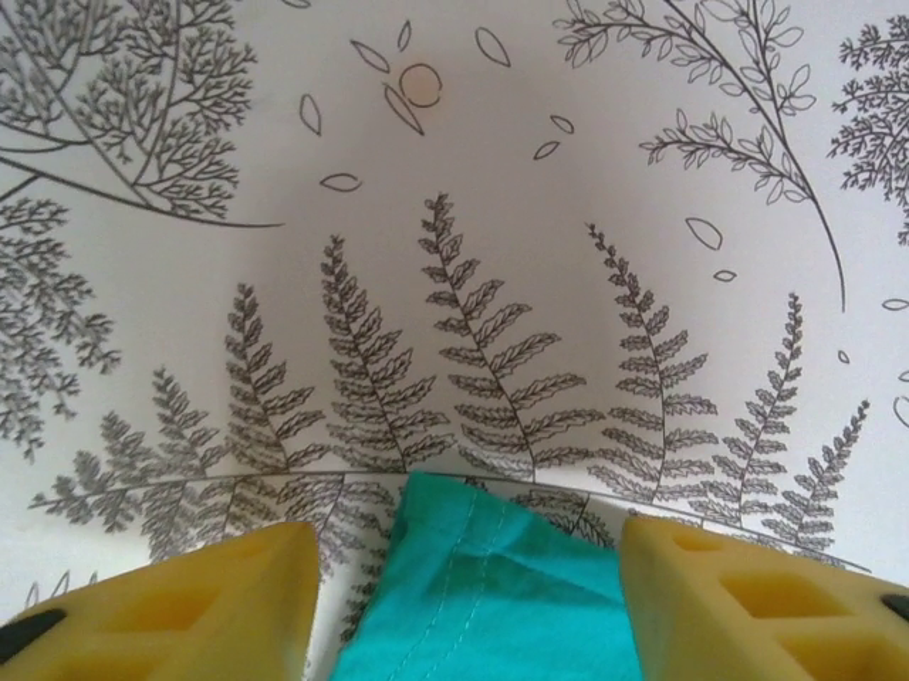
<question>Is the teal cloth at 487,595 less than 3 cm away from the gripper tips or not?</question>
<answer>yes</answer>
